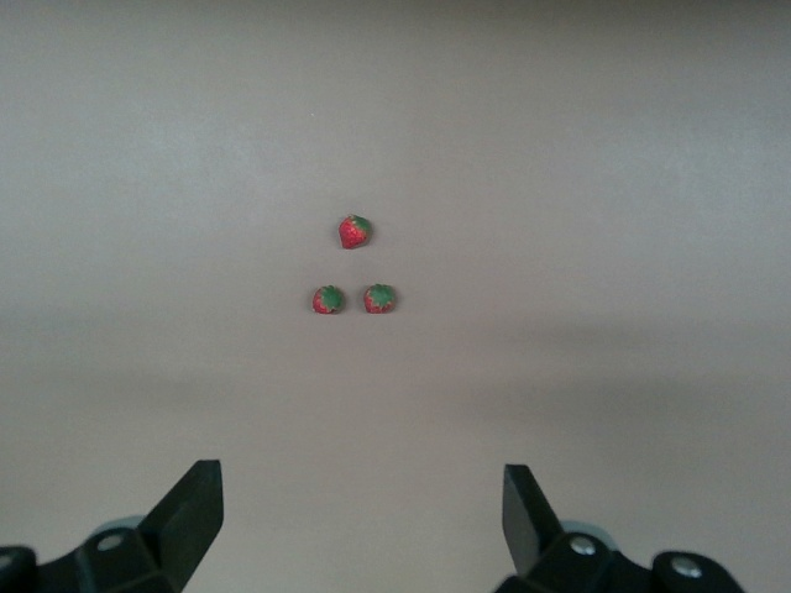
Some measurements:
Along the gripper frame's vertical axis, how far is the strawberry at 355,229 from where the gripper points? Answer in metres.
0.093 m up
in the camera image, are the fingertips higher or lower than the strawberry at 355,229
lower
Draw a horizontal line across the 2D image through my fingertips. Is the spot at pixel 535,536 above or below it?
below
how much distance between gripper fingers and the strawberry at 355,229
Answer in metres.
0.378 m
